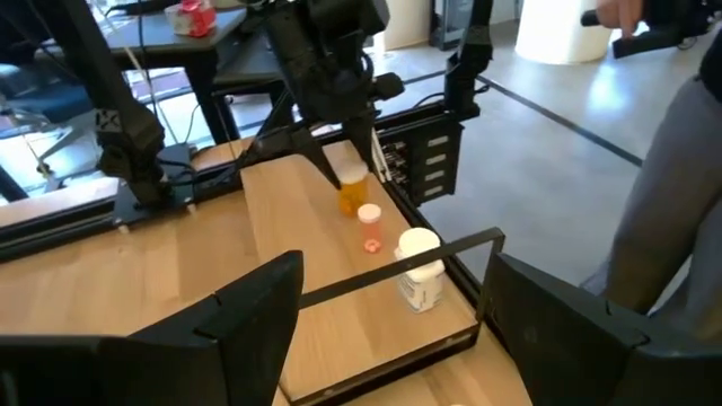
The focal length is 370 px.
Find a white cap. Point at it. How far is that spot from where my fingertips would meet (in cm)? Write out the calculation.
Where the fingertips would meet: at (398, 270), depth: about 11.0 cm
White cap: at (352, 173), depth: about 46.7 cm
Ahead = object depth - fingertip depth = 46.7 - 11.0 = 35.7 cm
Right of the fingertips: about -2.5 cm
Down from the fingertips: about -6.2 cm
Total distance = sqrt(ahead^2 + right^2 + down^2) = sqrt(35.7^2 + (-2.5)^2 + (-6.2)^2) = 36.3 cm
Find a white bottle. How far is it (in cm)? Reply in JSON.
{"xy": [422, 281], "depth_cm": 35.4}
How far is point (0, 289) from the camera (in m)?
0.518
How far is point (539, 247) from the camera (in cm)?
154.4
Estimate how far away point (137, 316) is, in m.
0.466
